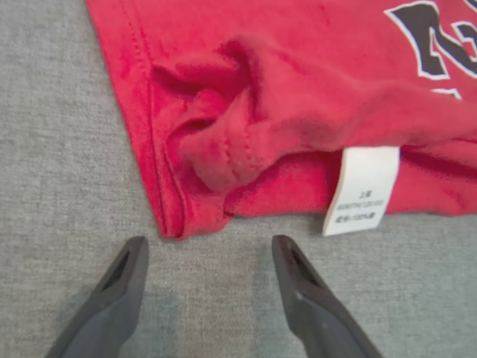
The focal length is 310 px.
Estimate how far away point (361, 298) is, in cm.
12.1
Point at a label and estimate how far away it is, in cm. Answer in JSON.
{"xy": [362, 189], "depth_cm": 10.5}
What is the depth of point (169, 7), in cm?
12.1
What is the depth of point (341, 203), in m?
0.106
